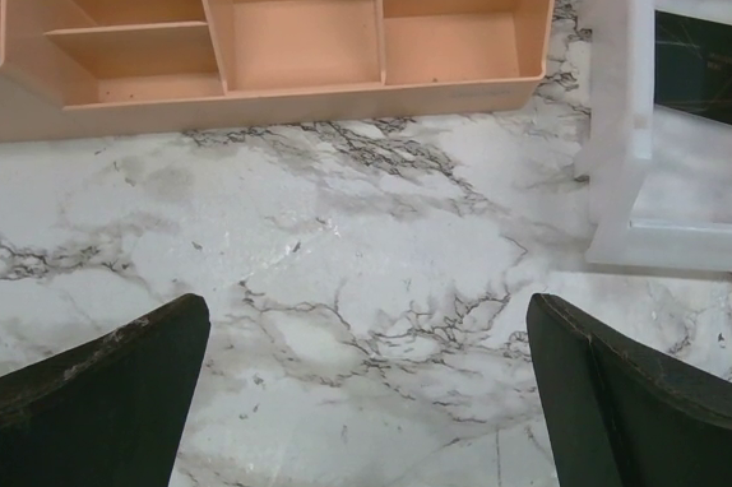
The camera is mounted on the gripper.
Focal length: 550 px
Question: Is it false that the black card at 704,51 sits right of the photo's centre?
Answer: no

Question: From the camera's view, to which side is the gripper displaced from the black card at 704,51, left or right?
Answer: left

